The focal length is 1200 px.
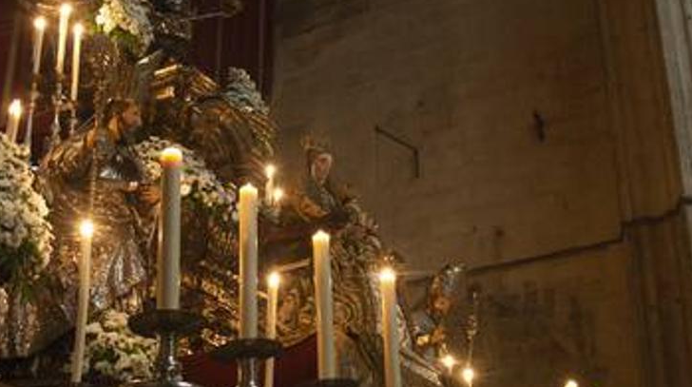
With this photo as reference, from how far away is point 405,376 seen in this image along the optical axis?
492cm

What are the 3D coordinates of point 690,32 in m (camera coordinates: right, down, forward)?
(2.15, -1.00, 7.62)

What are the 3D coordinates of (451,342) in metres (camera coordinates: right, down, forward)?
(0.70, 1.00, 8.03)

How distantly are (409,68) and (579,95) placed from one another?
4.64 ft

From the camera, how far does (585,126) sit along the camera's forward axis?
340 inches

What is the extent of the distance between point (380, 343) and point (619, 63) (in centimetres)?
390

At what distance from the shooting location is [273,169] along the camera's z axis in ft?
16.2

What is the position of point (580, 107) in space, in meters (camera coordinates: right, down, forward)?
(1.68, -0.61, 8.70)

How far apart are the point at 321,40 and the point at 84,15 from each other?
4.82m

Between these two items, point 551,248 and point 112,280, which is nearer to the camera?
point 112,280

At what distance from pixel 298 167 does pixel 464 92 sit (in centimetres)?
138

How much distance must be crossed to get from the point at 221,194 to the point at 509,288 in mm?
4164

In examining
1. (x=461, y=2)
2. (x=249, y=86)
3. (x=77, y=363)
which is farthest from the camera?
(x=461, y=2)

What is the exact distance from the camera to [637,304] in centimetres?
709

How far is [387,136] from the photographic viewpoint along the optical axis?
9.21 metres

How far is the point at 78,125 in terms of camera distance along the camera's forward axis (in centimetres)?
491

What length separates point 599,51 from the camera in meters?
8.78

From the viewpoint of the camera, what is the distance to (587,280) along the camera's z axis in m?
8.08

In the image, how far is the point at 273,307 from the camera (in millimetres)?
3202

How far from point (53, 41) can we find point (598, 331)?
4.10 metres

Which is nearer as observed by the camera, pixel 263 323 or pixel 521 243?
pixel 263 323

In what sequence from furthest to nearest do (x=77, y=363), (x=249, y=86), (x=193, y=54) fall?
(x=193, y=54) > (x=249, y=86) > (x=77, y=363)
